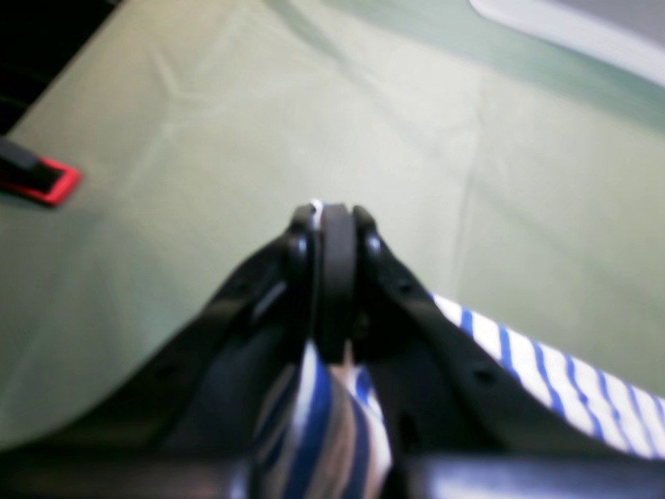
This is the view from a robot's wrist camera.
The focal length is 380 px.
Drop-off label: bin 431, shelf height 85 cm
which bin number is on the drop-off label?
The label says bin 431.
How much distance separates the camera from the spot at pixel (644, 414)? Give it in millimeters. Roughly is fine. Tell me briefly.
Depth: 239 millimeters.
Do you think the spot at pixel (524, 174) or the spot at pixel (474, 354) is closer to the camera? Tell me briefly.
The spot at pixel (474, 354) is nearer.
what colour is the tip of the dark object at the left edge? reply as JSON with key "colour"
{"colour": "red"}
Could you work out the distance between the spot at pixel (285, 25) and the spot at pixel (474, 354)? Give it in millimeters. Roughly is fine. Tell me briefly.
Roughly 384 millimeters in a straight line.
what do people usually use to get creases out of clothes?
An iron
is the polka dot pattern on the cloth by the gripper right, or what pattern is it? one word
Striped
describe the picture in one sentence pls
A black gripper is at a blue and white striped cloth on a dull green surface, with a black and red object at the left edge and a pale object in the top right corner.
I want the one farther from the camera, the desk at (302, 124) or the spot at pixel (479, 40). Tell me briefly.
The spot at pixel (479, 40), it's more distant.
